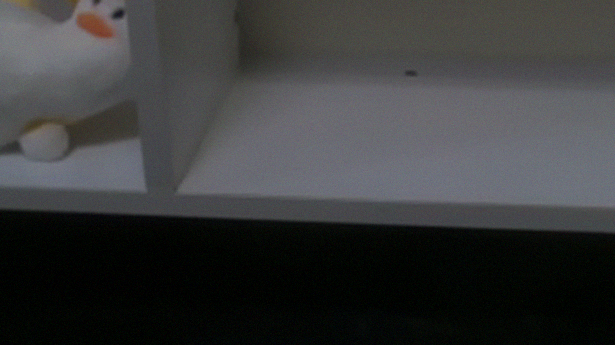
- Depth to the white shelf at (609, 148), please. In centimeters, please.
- Around 35.0 centimeters.
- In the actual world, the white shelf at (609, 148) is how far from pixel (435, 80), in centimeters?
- Around 11.3 centimeters.
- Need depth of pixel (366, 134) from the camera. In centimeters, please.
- Around 36.5 centimeters.
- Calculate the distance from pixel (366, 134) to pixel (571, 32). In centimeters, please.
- Around 16.6 centimeters.
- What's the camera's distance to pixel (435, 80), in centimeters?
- Around 42.5 centimeters.
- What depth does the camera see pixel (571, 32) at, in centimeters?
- Around 43.8 centimeters.
